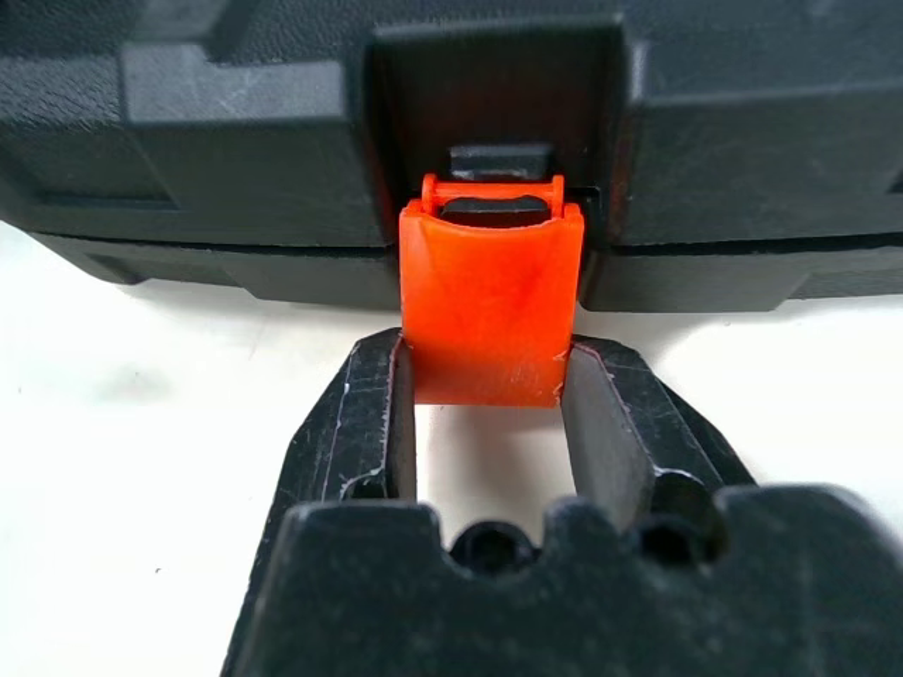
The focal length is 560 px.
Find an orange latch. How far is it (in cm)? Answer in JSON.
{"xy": [487, 292], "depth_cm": 9.0}
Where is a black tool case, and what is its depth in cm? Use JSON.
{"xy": [246, 144], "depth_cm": 7.6}
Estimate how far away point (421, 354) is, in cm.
9.9
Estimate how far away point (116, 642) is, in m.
0.114
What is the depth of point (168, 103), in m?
0.074
